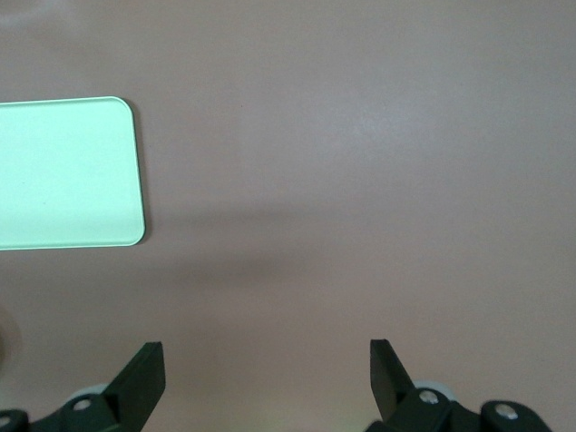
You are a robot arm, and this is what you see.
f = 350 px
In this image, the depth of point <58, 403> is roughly 28.6 inches.
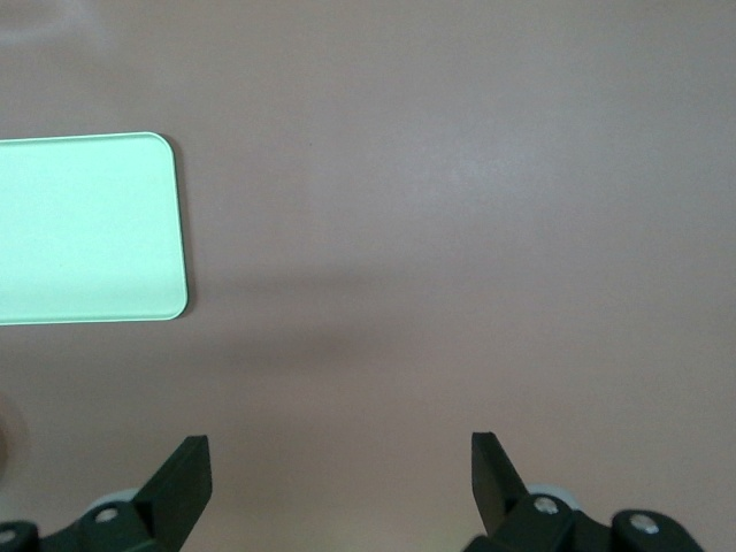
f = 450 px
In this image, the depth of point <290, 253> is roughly 25.0 inches.
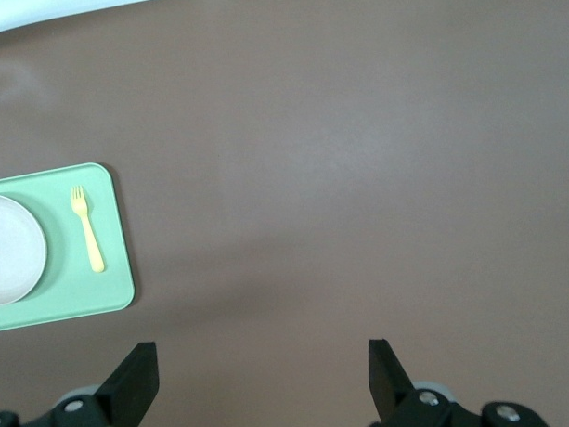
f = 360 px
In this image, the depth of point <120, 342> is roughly 25.9 inches.
